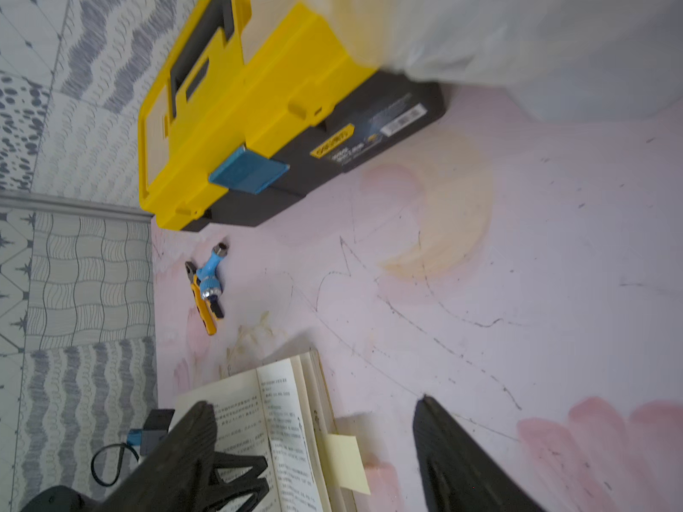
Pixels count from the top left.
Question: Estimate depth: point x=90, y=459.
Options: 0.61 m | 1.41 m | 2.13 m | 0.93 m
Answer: 0.61 m

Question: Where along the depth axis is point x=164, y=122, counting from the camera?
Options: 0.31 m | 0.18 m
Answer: 0.31 m

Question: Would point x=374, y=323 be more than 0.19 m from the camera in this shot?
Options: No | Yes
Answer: Yes

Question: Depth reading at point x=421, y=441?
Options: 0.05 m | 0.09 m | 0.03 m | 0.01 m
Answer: 0.09 m

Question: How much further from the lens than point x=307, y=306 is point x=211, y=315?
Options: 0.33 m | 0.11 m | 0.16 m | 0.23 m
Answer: 0.16 m

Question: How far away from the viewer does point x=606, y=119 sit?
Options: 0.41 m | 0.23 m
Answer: 0.23 m

